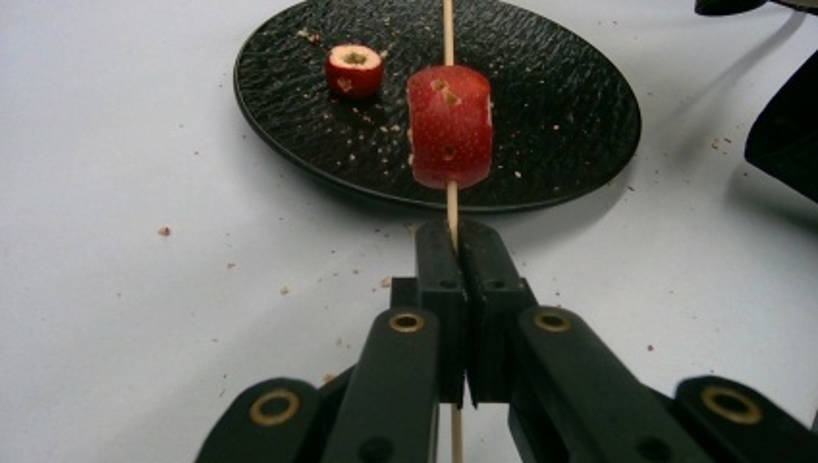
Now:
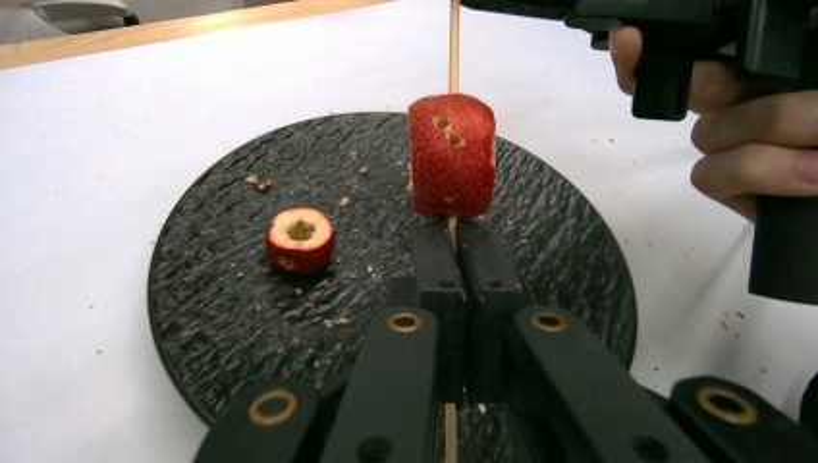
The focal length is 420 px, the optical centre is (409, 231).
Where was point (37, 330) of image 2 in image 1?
[142, 140]
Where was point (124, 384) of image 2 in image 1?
[222, 172]
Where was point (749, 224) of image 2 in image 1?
[739, 83]
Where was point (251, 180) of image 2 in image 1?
[302, 34]
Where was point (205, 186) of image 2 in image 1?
[265, 33]
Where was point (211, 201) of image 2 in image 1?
[271, 45]
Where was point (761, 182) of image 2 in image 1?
out of view
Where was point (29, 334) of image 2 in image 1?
[137, 142]
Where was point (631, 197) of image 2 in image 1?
[634, 63]
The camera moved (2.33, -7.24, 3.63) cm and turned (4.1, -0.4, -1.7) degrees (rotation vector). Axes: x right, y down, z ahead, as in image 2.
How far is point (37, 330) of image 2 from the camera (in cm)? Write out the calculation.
Same point in image 1: (142, 140)
Lens distortion: small
With the camera's turn undone = (142, 140) rotated by (-4.1, 0.4, 1.7) degrees = (152, 164)
Disparity in y = 164 - 330 = -166 px
Pixels from centre = 164 - 231 = -67 px
Depth = (focal length · move down - pixels from centre · move ahead) / disparity = (420 · (-7.24) - (-67) · 3.63) / (-166) = (-3040.8 - (-243.21)) / (-166) = -2797.59 / (-166) = 16.9 cm
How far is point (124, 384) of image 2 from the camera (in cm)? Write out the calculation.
Same point in image 1: (222, 172)
Lens distortion: small
With the camera's turn undone = (222, 172) rotated by (-4.1, 0.4, 1.7) degrees = (228, 197)
Disparity in y = 197 - 384 = -187 px
Pixels from centre = 197 - 231 = -34 px
Depth = (focal length · move down - pixels from centre · move ahead) / disparity = (420 · (-7.24) - (-34) · 3.63) / (-187) = (-3040.8 - (-123.42)) / (-187) = -2917.38 / (-187) = 15.6 cm
